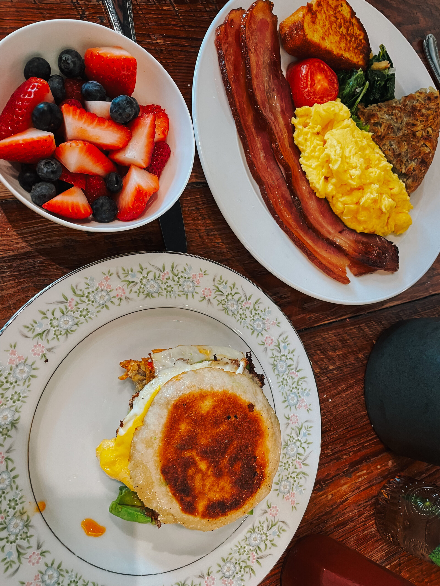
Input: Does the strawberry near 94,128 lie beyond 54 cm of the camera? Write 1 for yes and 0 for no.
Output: 0
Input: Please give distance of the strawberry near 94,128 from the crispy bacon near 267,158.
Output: Around 14.1 cm.
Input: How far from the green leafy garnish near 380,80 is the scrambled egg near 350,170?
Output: Around 8.7 cm.
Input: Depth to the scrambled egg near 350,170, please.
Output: Around 36.8 cm.
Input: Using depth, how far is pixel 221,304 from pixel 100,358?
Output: Around 9.0 cm.
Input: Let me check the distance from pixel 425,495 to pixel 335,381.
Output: Around 11.3 cm.
